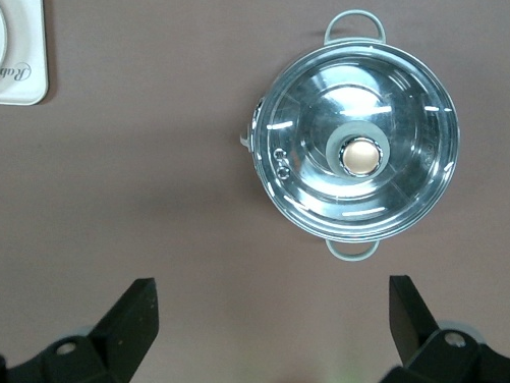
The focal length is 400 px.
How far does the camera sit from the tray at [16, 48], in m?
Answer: Roughly 0.572 m from the viewpoint.
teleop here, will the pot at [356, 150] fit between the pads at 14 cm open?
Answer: No
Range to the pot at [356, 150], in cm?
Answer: Roughly 40.9 cm.
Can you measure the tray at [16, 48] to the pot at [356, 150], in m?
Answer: roughly 0.522 m
